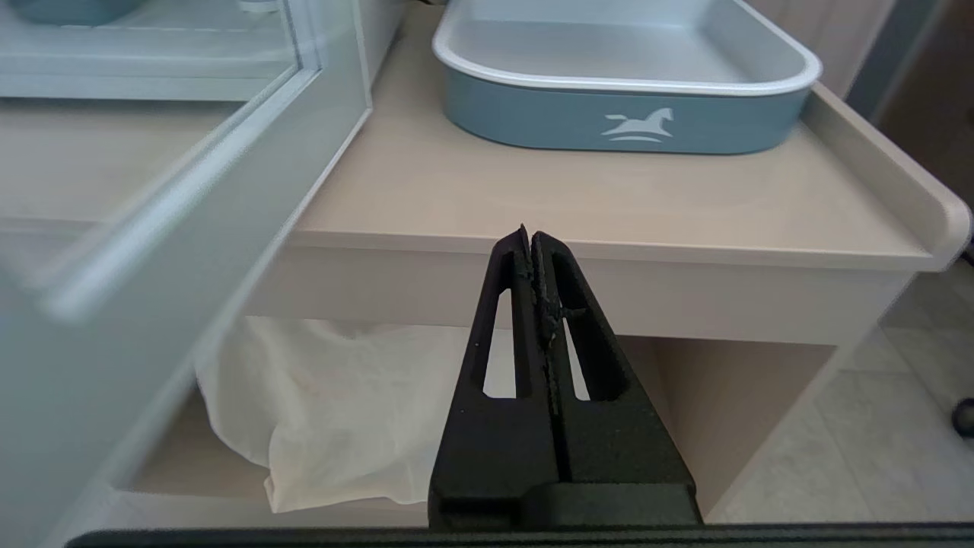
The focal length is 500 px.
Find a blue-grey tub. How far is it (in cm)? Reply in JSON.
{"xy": [573, 54], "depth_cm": 57.6}
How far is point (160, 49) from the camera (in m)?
0.436
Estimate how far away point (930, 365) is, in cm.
131.5
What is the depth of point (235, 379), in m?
0.617
